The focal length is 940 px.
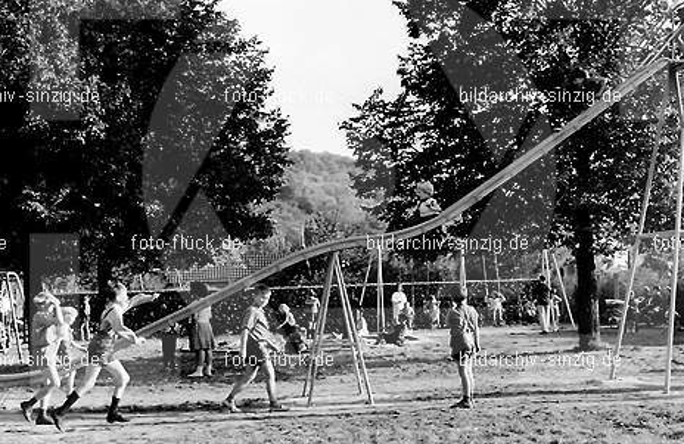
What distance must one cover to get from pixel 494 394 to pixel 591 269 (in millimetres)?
8415

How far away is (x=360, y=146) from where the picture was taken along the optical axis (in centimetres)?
2312

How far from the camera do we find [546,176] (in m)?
21.3

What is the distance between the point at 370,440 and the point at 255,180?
12.8m

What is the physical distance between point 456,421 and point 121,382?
4.73m

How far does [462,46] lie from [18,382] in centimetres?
1308

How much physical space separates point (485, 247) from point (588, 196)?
313 cm

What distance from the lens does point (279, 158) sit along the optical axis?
24.0m

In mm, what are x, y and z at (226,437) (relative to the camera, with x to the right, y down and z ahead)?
(-1495, 2780, 12140)

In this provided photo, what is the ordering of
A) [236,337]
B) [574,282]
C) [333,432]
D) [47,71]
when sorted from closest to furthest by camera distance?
[333,432] → [47,71] → [236,337] → [574,282]

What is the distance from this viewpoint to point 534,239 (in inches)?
892

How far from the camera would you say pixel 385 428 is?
488 inches

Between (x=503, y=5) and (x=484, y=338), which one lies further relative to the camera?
(x=484, y=338)

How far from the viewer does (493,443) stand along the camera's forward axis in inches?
436

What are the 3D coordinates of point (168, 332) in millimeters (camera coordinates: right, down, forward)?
(-3867, 2470, 21062)

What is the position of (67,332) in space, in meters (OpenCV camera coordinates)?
(-3.98, 1.60, 13.67)

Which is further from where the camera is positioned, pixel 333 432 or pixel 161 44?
pixel 161 44

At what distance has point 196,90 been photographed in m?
23.2

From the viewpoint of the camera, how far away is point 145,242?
76.3 ft

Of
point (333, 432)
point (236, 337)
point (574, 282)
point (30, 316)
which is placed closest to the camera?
point (333, 432)

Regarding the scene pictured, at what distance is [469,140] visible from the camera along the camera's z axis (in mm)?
21634

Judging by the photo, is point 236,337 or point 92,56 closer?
point 92,56

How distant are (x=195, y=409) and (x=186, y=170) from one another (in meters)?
9.35
